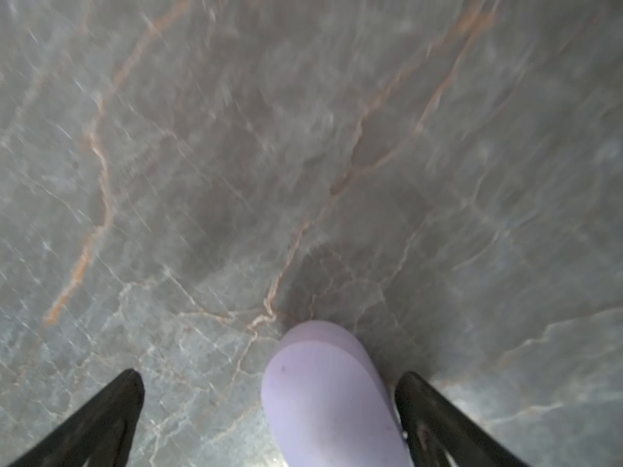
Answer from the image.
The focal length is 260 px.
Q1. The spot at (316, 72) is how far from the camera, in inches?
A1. Roughly 4.1 in from the viewpoint.

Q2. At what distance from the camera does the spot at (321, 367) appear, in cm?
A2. Looks like 8.8 cm.

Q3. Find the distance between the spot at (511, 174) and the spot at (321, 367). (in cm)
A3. It comes to 8.8 cm.

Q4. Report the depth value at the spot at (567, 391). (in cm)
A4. About 10.3 cm.

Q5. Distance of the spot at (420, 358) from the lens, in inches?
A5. It's roughly 4.2 in from the lens.

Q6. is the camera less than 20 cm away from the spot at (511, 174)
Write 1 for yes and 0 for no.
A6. 1

